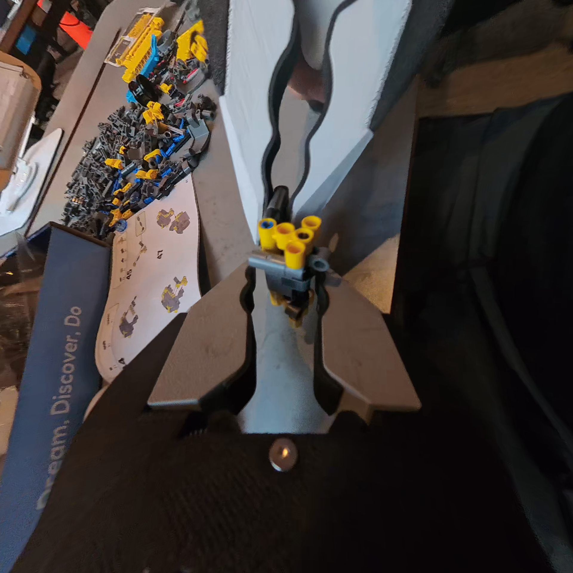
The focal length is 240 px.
**what's the gap in depth from the small brick assembly located at [286, 248] to the open instruction booklet located at [161, 279]
I need it in cm.**
The offset in depth of the open instruction booklet located at [161, 279] relative to the small brick assembly located at [286, 248] is 12cm.

**Tell me the distance between the camera and pixel [247, 377]. I need it in cm.**
Pixel [247, 377] appears at a camera distance of 7cm.

**Estimate the true distance between the small brick assembly located at [286, 248] and the grey table located at [214, 198]. I need it in cm.**
Going straight from the small brick assembly located at [286, 248] to the grey table located at [214, 198] covers 17cm.

